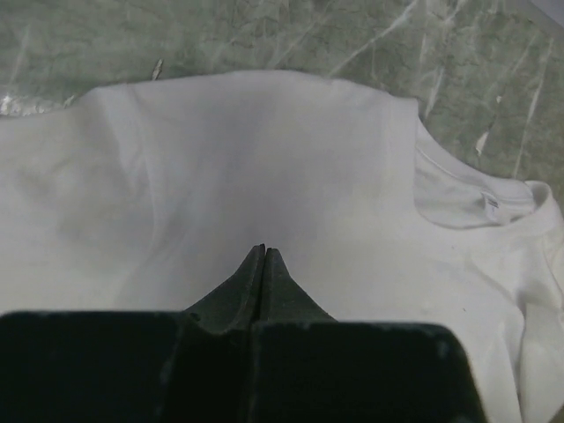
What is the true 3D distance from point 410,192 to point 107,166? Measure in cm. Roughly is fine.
18
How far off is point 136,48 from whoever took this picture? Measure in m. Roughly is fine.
0.16
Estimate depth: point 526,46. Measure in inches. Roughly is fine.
10
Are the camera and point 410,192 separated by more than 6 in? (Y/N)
Y
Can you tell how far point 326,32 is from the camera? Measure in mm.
187
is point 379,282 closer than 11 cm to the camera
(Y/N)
N
